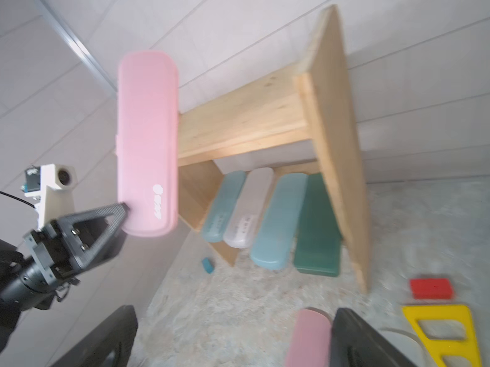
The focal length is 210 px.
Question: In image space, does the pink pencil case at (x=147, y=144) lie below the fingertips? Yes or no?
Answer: No

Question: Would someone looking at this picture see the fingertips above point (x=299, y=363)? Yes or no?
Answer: Yes

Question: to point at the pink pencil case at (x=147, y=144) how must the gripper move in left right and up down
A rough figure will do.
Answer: Left: 110 mm / up: 26 mm

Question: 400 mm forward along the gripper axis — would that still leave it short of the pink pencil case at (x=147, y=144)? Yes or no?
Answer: No

